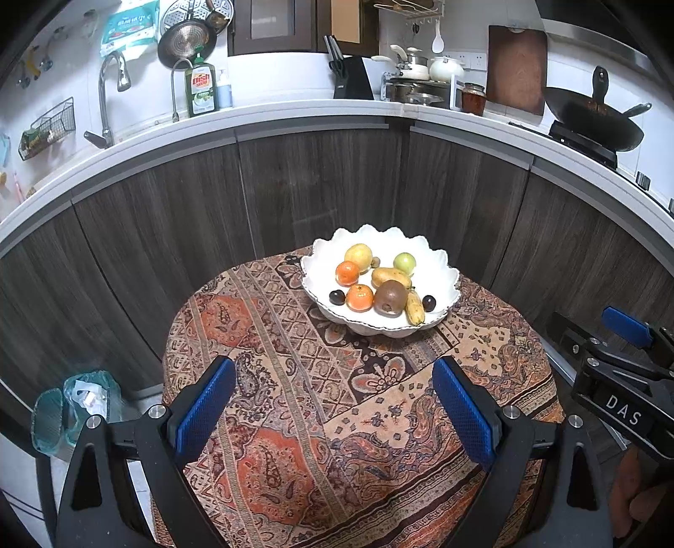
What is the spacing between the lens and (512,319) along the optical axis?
0.414m

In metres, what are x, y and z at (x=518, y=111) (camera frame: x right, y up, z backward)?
(0.723, 0.678, -0.645)

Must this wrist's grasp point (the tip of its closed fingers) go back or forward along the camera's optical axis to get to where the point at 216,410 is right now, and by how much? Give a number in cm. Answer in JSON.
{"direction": "back", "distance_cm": 4.4}

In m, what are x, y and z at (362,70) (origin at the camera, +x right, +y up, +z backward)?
(0.124, 0.926, -0.827)

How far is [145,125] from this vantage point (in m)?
0.620

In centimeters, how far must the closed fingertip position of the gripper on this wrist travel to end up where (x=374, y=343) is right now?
28.7

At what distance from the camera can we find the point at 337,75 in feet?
2.788

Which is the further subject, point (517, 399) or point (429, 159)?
point (429, 159)

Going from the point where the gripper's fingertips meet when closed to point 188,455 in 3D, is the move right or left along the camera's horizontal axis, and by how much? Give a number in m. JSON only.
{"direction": "left", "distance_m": 0.046}

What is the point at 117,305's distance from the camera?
1.598 ft

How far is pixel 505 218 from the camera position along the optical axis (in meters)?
0.448

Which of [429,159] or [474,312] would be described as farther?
[429,159]

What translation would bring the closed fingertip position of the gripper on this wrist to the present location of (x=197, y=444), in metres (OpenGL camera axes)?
(-0.046, -0.020, 0.063)

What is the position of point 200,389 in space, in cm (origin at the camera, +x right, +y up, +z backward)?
(-4.9, -3.8, -8.1)

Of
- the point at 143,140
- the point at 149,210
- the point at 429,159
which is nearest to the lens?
the point at 143,140

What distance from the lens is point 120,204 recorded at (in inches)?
15.07

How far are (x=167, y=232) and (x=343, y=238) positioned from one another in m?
0.393

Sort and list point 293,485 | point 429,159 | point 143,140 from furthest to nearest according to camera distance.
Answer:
point 429,159, point 143,140, point 293,485

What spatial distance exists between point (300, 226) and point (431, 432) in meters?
0.555

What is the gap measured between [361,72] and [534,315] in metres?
1.101

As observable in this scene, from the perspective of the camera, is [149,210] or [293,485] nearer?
[293,485]

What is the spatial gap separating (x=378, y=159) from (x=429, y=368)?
0.552 metres

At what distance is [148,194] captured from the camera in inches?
16.18

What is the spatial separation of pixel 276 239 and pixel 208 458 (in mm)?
523

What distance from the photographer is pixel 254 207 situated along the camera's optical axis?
0.565 m

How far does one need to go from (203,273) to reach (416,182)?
610 millimetres

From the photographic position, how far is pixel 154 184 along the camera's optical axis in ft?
1.341
